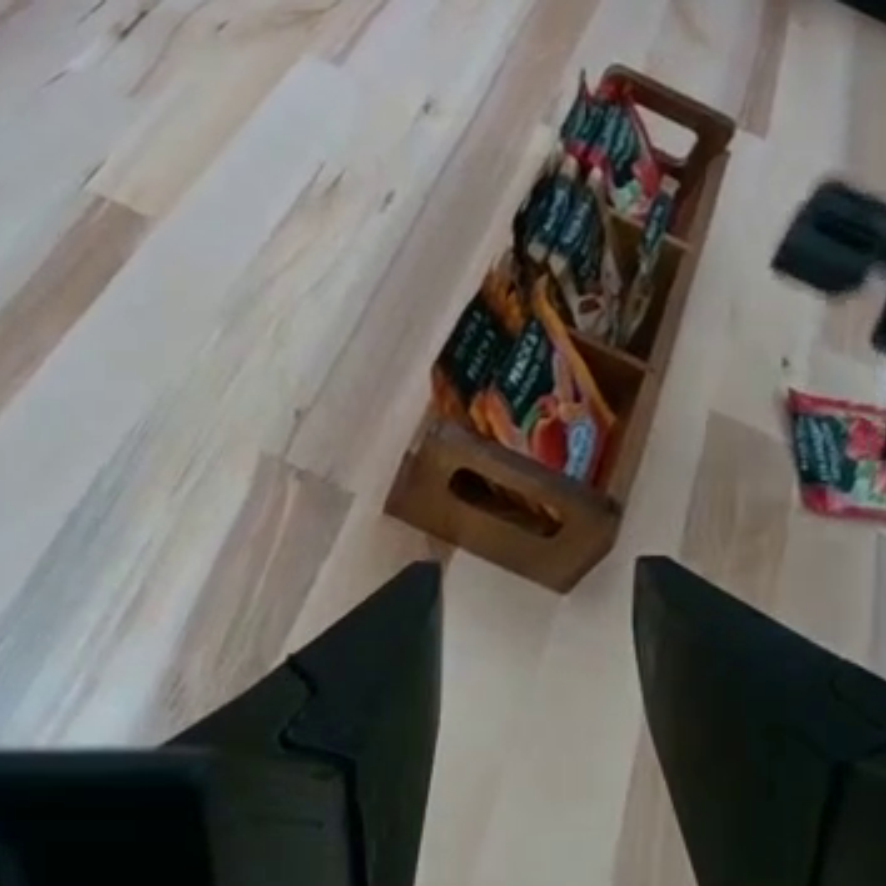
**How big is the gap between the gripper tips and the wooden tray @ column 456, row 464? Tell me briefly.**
0.162 metres away.

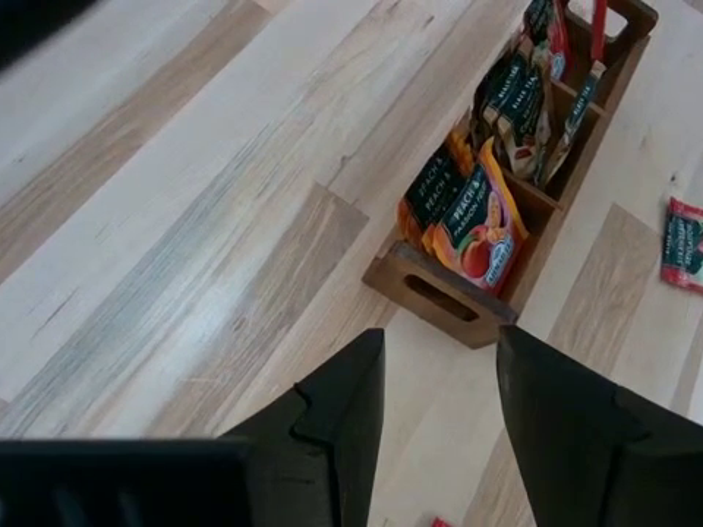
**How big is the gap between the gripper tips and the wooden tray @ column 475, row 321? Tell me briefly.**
0.136 metres away.

